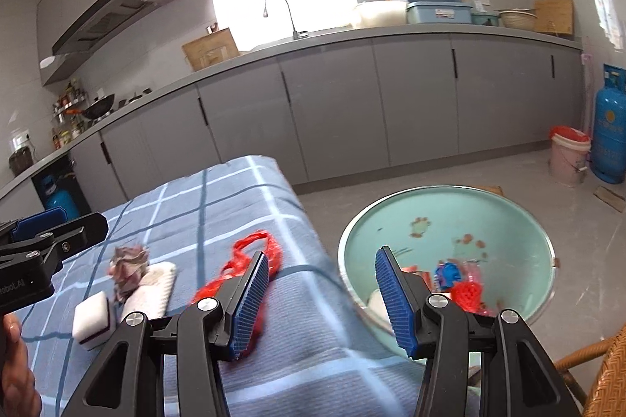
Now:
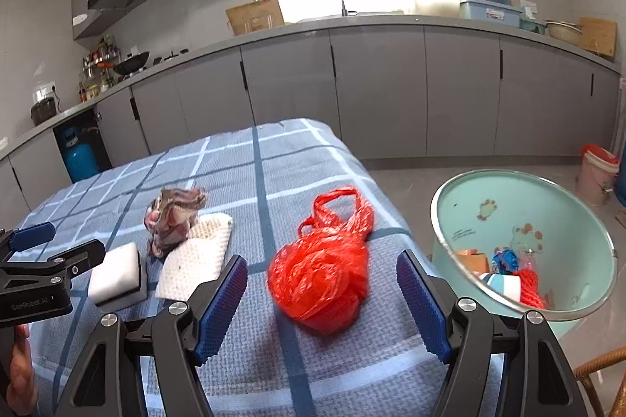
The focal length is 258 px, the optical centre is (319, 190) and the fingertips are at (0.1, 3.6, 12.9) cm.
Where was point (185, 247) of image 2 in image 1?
[137, 293]
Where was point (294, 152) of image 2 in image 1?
[232, 195]
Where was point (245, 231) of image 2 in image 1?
[186, 275]
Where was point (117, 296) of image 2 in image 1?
[94, 334]
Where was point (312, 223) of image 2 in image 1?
[232, 266]
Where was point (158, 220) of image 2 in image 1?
[114, 273]
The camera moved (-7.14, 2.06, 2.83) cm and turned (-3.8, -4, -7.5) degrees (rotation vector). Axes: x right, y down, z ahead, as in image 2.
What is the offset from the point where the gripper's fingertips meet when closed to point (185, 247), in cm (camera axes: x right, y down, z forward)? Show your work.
Same point in image 1: (137, 293)
Lens distortion: too large to triangulate
Depth ≈ 18.4 cm
Right of the camera ≈ -10.8 cm
Down from the camera ≈ 4.7 cm
From the fingertips = (right, down, depth) − fingertips = (-10.8, 4.7, 18.4) − (0.1, 3.6, 12.9) = (-10.9, 1.1, 5.5) cm
Between the fingers? no
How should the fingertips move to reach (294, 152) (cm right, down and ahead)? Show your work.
Same point in image 1: (232, 195)
Lens distortion: too large to triangulate
Depth ≈ 37.6 cm
Right of the camera = (x − centre x) × depth ÷ focal length = (294 − 319) × 37.6 ÷ 258 = -3.6 cm
Down from the camera = (y − centre y) × depth ÷ focal length = (152 − 190) × 37.6 ÷ 258 = -5.5 cm
From the fingertips = (right, down, depth) − fingertips = (-3.6, -5.5, 37.6) − (0.1, 3.6, 12.9) = (-3.7, -9.1, 24.7) cm
Between the fingers? no
